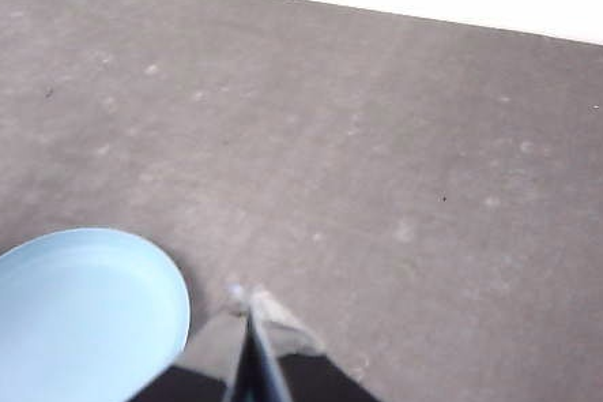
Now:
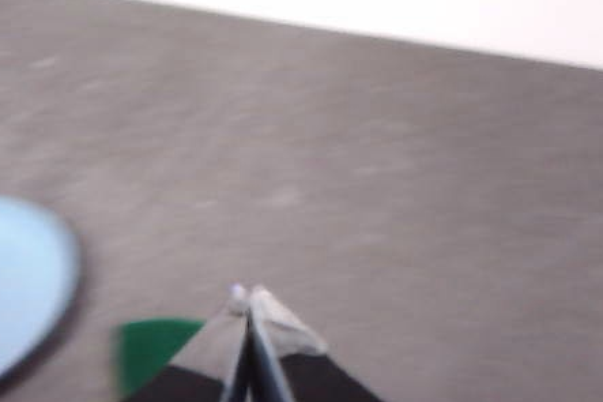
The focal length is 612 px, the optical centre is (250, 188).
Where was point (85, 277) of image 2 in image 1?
[201, 317]
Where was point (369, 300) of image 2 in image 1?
[500, 360]
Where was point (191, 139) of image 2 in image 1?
[302, 159]
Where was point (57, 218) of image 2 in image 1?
[172, 249]
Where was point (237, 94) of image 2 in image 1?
[349, 105]
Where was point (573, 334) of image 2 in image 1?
out of view
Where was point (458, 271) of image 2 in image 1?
[601, 330]
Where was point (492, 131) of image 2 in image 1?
out of view
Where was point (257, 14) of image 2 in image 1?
[369, 6]
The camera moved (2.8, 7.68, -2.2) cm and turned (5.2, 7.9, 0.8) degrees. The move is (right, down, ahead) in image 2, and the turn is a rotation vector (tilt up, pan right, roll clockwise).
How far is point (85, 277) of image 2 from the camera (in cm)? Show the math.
Same point in image 1: (201, 317)
Lens distortion: small
With the camera's turn undone = (201, 317) rotated by (-5.2, -7.9, -0.8) degrees = (115, 381)
Parallax in y = 381 - 277 = 104 px
Pixels from centre = 381 - 188 = 193 px
Depth = (focal length · move down - pixels from centre · move ahead) / parallax = (612 · 7.68 - 193 · (-2.2)) / 104 = (4700.16 - (-424.6)) / 104 = 5124.76 / 104 = 49.3 cm
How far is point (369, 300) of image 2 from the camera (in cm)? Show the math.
Same point in image 1: (500, 360)
Lens distortion: small
With the camera's turn undone = (500, 360) rotated by (-5.2, -7.9, -0.8) degrees = (415, 409)
Parallax in y = 409 - 300 = 109 px
Pixels from centre = 409 - 188 = 221 px
Depth = (focal length · move down - pixels from centre · move ahead) / parallax = (612 · 7.68 - 221 · (-2.2)) / 109 = (4700.16 - (-486.2)) / 109 = 5186.36 / 109 = 47.6 cm
